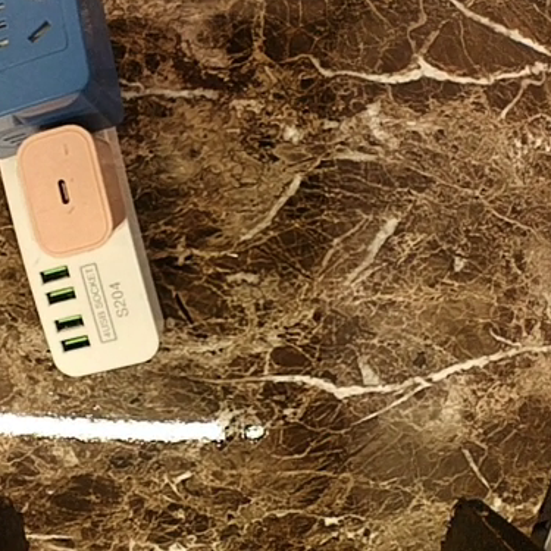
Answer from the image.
Judging by the image, which way, down or up, should the white power strip at [96, 323] go to reach the pink adapter at [66, 190]?
A. down
B. up
B
Which direction, right or left, takes the gripper closer to the white power strip at [96, 323]?
A. left
B. right
A
Is the gripper to the right or left of the pink adapter at [66, 190] in the image?
A. left
B. right
B
Looking at the white power strip at [96, 323], would the blue cube socket at [8, 44] have to come closer to the camera or go farther from it to end up there?
A. closer
B. farther
B
If the robot picked up the white power strip at [96, 323], which way would it have to carry it in the image to reach the blue cube socket at [8, 44], down or up?
A. up
B. down
A
Pick left or right: which side of the hand is the blue cube socket at [8, 44] on in the photo?
A. right
B. left
B
